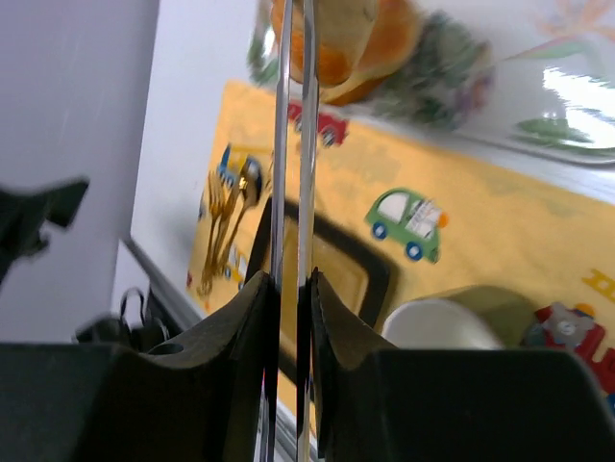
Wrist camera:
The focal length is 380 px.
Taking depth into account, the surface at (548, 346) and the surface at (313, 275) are 236 mm apart.
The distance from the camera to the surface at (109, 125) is 776 mm.
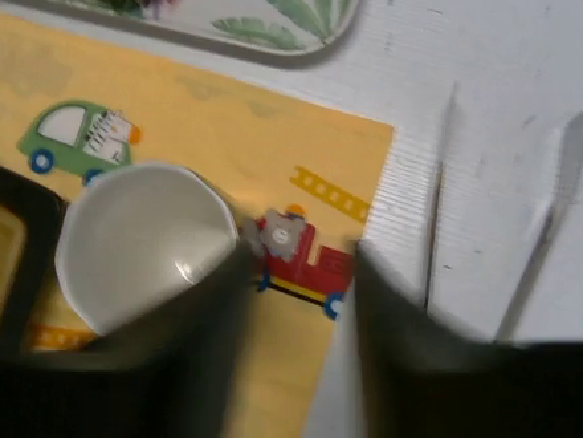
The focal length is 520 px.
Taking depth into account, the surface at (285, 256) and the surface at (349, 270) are 42 mm apart.
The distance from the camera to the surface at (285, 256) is 339 mm.
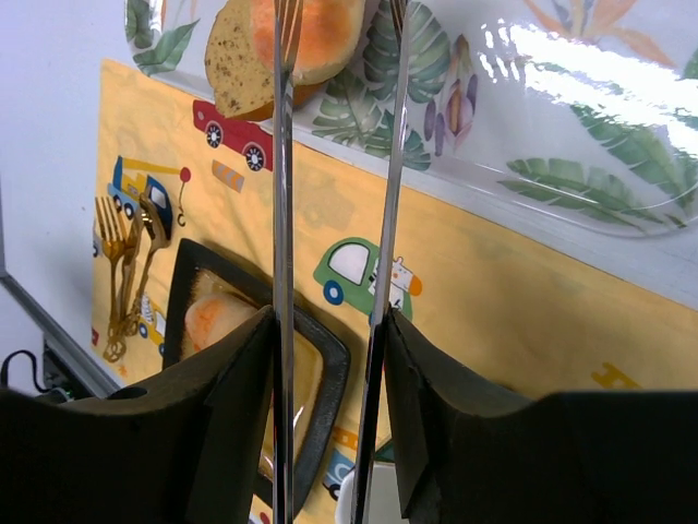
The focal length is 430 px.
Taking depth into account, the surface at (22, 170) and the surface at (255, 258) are 468 mm apart.
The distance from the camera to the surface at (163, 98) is 385 mm.
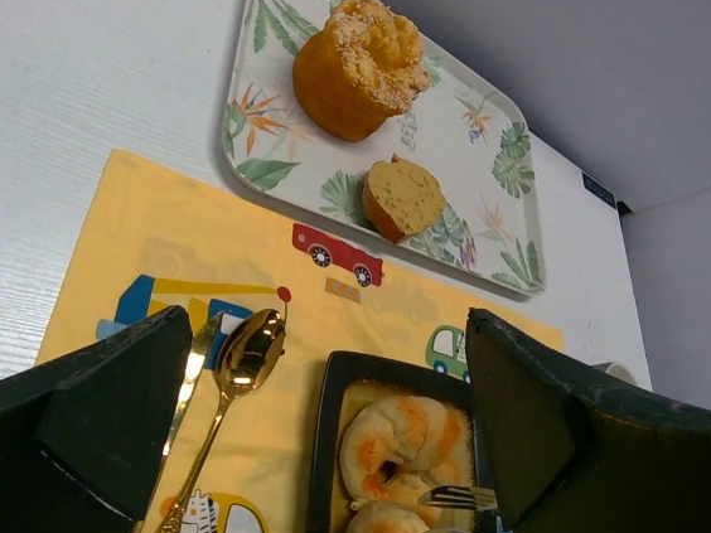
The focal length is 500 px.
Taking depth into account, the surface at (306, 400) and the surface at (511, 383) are 297 mm apart.
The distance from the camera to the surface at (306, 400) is 386 mm.
